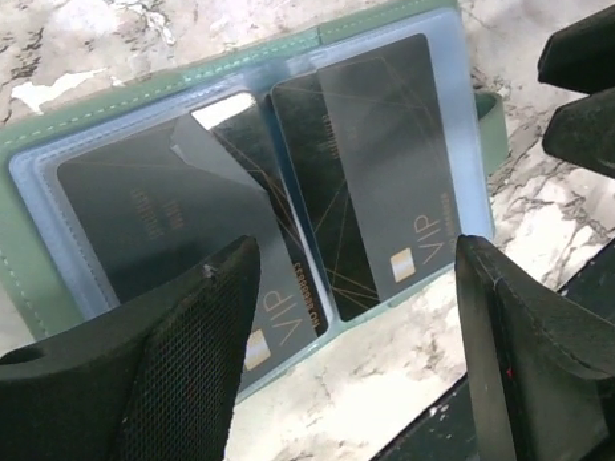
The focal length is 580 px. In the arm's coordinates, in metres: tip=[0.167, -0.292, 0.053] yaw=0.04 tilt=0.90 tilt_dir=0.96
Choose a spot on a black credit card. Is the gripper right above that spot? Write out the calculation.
Black credit card: at (357, 114)
Spot straight below the gripper: (292, 218)
Error right in the picture ≈ 0.019 m
Error up in the picture ≈ 0.031 m
Picture right, in the arm's axes = (cos(yaw), sin(yaw)) = (cos(0.04), sin(0.04)) = (0.999, 0.040)
Picture up, in the arm's axes = (-sin(yaw), cos(yaw)) = (-0.040, 0.999)
Move = error right × picture right + error up × picture up = 0.019 × (0.999, 0.040) + 0.031 × (-0.040, 0.999) = (0.018, 0.032) m
New position = tip + move = (0.167, -0.292) + (0.018, 0.032) = (0.185, -0.260) m
Length of the move = √(0.018² + 0.032²) = 0.037 m
Lined up (within 0.02 m)? 0.037 ≥ 0.02, so no
